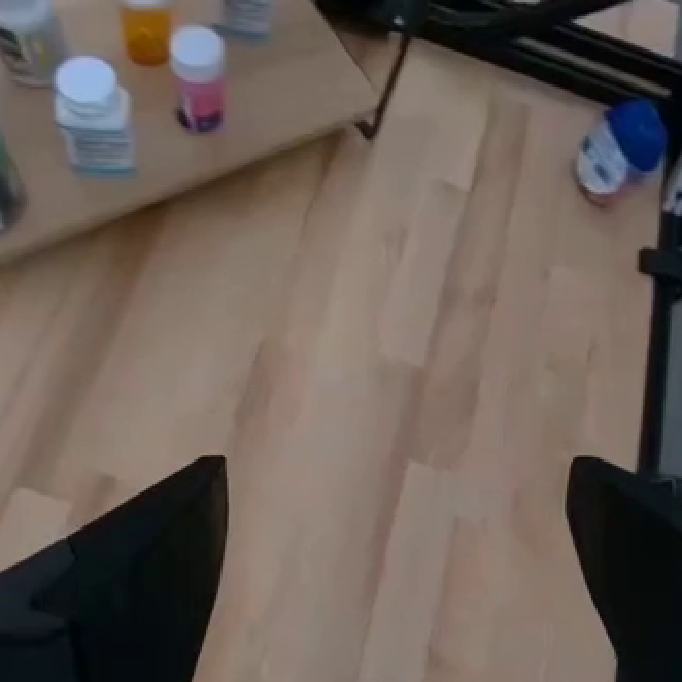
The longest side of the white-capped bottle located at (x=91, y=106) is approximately 0.087m.
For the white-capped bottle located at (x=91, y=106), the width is 0.049m.
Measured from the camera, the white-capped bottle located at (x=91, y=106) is 0.447m away.
